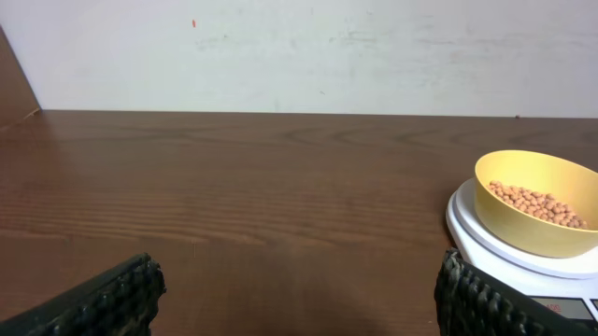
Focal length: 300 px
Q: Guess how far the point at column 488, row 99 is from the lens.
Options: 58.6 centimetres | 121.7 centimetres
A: 58.6 centimetres
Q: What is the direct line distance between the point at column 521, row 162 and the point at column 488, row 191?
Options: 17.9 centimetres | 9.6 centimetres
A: 9.6 centimetres
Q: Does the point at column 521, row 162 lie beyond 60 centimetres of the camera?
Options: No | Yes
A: No
